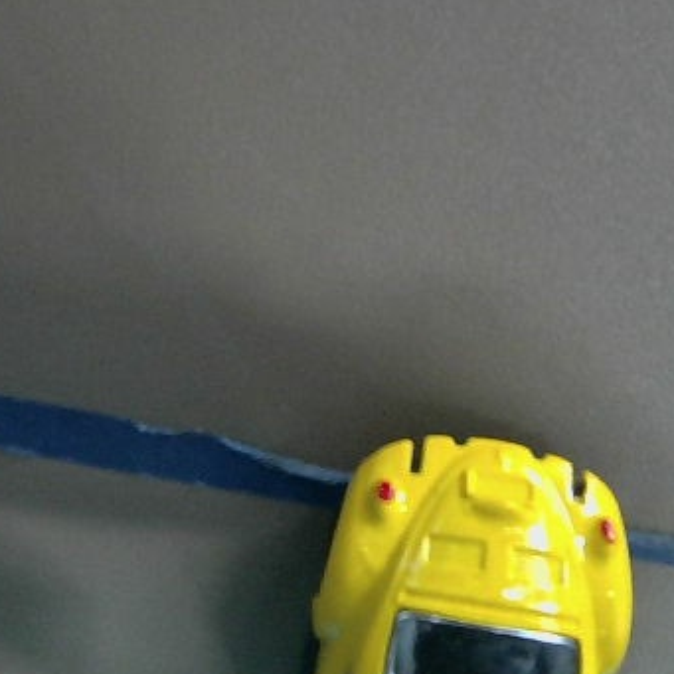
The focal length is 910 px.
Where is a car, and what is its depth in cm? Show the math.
Position in the image: (473, 607)
Endpoints: (315, 597), (631, 614)
Size in pixels = sqrt((631 - 315)^2 + (614 - 597)^2) = 316 px
Actual size: about 4.6 cm
Depth = focal length * actual size / size in pixels = 910 * 4.6 / 316 = 13.2 cm
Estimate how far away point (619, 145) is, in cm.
13.3
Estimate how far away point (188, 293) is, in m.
0.14
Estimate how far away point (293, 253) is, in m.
0.14
